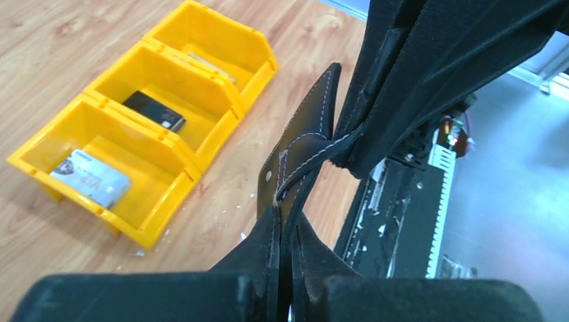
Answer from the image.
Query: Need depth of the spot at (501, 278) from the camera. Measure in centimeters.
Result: 51.8 cm
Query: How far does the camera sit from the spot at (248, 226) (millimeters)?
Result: 489 mm
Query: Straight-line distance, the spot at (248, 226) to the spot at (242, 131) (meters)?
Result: 0.157 m
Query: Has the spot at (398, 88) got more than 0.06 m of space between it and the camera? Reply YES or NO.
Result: YES
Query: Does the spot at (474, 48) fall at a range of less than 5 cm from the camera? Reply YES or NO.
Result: NO
